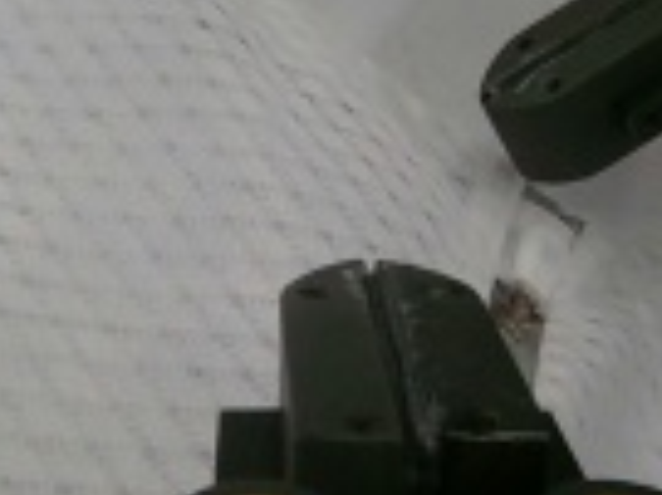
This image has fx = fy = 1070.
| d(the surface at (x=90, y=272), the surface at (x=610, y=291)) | 10.3 centimetres |
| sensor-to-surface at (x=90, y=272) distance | 17.6 centimetres |
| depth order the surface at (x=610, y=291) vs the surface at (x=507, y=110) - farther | The surface at (x=610, y=291) |
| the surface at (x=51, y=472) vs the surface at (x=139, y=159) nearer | The surface at (x=51, y=472) |
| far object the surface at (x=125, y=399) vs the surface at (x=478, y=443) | The surface at (x=125, y=399) |
